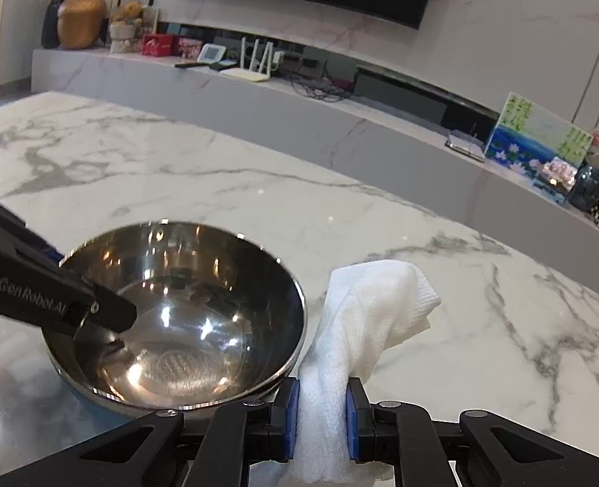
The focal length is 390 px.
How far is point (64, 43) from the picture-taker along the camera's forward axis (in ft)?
6.138

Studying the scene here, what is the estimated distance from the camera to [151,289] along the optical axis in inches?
8.85

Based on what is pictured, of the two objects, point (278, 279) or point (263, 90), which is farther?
point (263, 90)

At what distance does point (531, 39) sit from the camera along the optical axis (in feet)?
3.981

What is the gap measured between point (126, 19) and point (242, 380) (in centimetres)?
226.6

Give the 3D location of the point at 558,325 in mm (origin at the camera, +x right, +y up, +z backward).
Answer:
(289, -84, -367)

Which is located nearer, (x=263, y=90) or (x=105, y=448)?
(x=105, y=448)

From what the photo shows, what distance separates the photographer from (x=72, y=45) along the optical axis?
1.882 m

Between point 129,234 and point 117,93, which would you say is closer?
point 129,234

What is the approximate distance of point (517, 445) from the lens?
0.069m

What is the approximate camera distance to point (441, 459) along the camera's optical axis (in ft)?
0.206

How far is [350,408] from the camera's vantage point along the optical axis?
0.350 feet

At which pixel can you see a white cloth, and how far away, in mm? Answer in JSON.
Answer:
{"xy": [367, 317], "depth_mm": 147}

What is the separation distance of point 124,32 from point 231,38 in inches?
24.94

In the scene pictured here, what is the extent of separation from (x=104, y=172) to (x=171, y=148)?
0.114 meters

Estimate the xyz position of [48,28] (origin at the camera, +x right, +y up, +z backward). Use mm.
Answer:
(-1611, 1434, -1884)

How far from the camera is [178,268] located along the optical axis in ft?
0.768

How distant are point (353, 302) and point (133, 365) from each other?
0.405 ft
